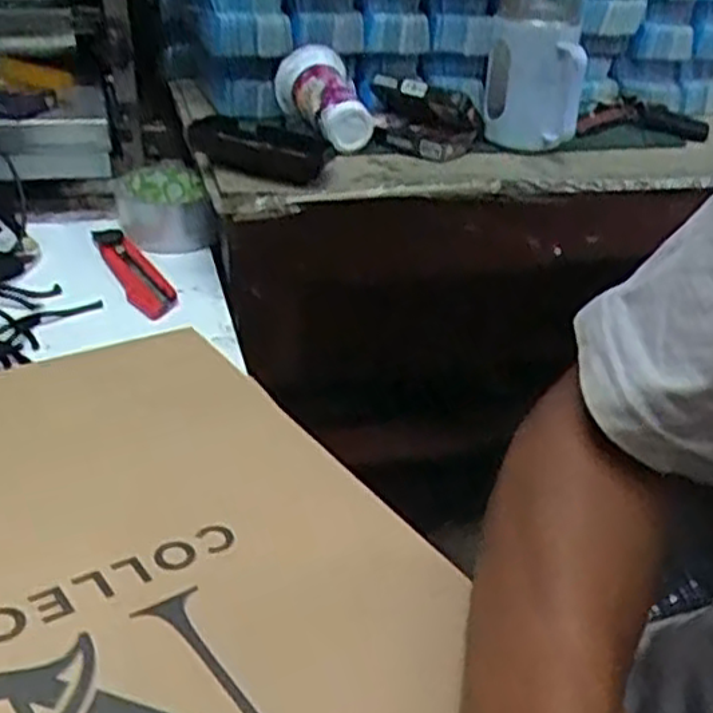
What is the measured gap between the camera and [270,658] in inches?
13.85

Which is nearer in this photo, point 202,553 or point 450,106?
point 202,553

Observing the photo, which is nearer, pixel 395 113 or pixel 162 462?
pixel 162 462

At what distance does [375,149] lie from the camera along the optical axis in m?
0.78

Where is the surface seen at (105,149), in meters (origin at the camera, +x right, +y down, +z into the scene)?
(-0.232, -0.191, 0.824)

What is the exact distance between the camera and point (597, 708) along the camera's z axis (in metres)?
0.26

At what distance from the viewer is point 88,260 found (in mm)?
759

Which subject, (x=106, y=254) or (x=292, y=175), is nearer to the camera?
(x=292, y=175)

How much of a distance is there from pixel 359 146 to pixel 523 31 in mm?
190

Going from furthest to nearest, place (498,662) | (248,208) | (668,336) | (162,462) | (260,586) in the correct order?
1. (248,208)
2. (162,462)
3. (260,586)
4. (668,336)
5. (498,662)

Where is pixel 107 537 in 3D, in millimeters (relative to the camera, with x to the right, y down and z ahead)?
(-136, 100, 475)

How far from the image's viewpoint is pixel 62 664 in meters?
0.33

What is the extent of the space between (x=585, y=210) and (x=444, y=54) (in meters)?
0.21

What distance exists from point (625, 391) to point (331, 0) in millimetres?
591

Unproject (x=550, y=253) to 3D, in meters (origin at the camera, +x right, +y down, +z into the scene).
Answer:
(0.174, -0.092, 0.765)

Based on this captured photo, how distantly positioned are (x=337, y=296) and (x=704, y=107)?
0.54 meters

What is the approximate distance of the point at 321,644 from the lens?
359mm

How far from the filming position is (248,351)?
0.68 meters

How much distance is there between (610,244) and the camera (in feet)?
2.60

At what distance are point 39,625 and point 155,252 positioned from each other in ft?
1.56

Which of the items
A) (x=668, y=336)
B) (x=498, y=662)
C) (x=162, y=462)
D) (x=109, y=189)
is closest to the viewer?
(x=498, y=662)

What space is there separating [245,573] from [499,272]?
0.43m

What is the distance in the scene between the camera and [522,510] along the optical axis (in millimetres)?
345
